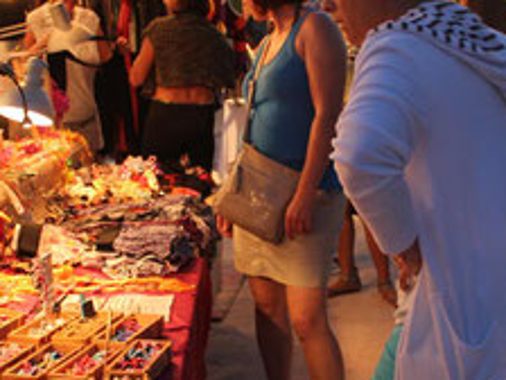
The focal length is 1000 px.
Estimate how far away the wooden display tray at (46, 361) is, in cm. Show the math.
Edges: (1, 376), (81, 347)
Physical size ≈ 21.5 cm
Size in the image = √((81 - 1)² + (376 - 347)²) = 85 px
Depth = focal length · physical size / size in the image = 1000 · 21.5 / 85 = 252.9 cm
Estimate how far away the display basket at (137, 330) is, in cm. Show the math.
Edges: (112, 330), (164, 323)
Physical size ≈ 14.8 cm
Size in the image = √((164 - 112)² + (330 - 323)²) = 52 px
Depth = focal length · physical size / size in the image = 1000 · 14.8 / 52 = 284.6 cm
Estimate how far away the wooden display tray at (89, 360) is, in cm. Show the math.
Edges: (56, 379), (113, 340)
Physical size ≈ 17.9 cm
Size in the image = √((113 - 56)² + (379 - 340)²) = 69 px
Depth = focal length · physical size / size in the image = 1000 · 17.9 / 69 = 259.4 cm
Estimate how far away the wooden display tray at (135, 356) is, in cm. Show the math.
Edges: (112, 359), (168, 363)
Physical size ≈ 14.4 cm
Size in the image = √((168 - 112)² + (363 - 359)²) = 56 px
Depth = focal length · physical size / size in the image = 1000 · 14.4 / 56 = 257.1 cm
